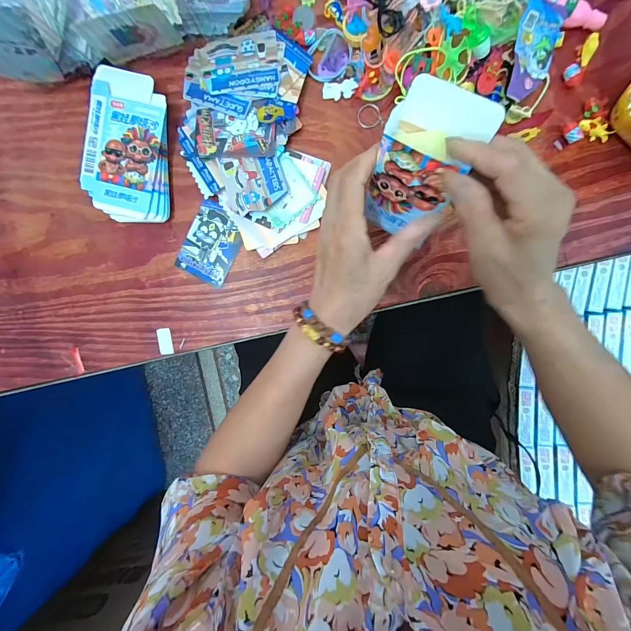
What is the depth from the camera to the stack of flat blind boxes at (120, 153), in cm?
33.9
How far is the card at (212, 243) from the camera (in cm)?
35.2
